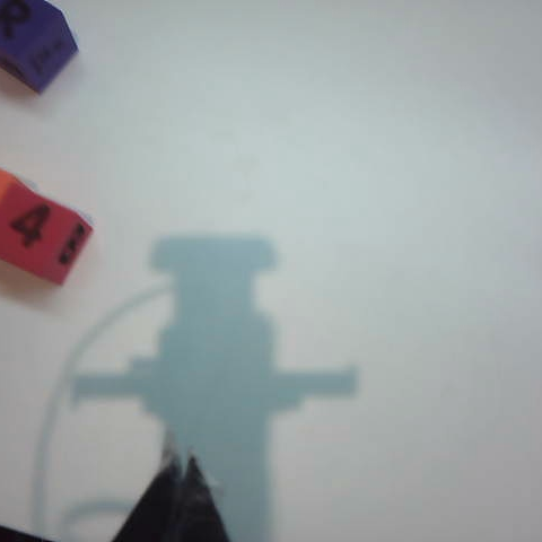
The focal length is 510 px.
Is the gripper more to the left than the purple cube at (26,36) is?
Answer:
no
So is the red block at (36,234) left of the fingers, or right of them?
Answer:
left
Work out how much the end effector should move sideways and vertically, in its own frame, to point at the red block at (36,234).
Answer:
0.128 m left; 0.081 m down
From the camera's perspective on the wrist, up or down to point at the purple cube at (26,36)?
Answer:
up
